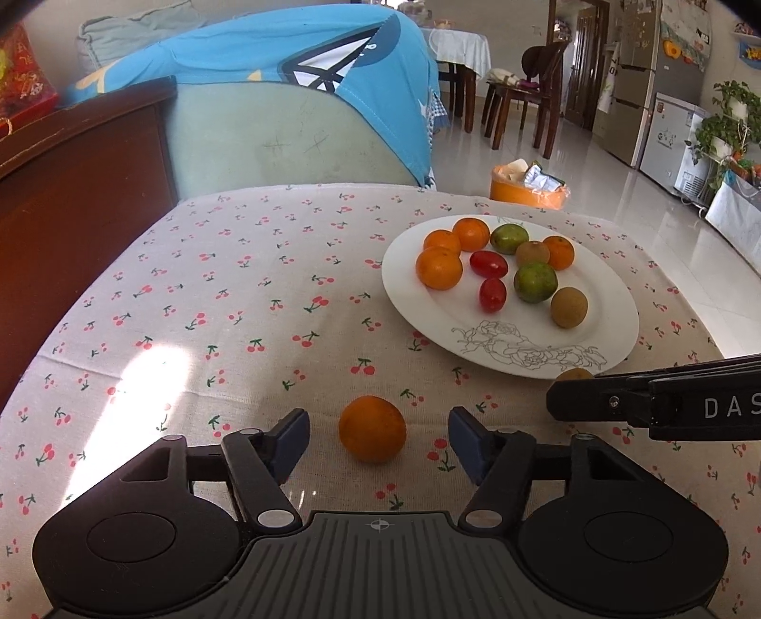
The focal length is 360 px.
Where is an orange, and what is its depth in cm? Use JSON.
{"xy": [371, 426], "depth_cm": 15.3}
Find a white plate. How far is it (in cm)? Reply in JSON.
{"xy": [519, 340], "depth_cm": 21.7}
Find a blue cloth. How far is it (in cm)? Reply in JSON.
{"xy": [368, 54], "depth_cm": 28.5}
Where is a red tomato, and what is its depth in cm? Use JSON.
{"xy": [484, 263], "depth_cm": 26.0}
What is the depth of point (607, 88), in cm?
229.3
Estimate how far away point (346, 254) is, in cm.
29.8
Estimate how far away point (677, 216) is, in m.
1.511
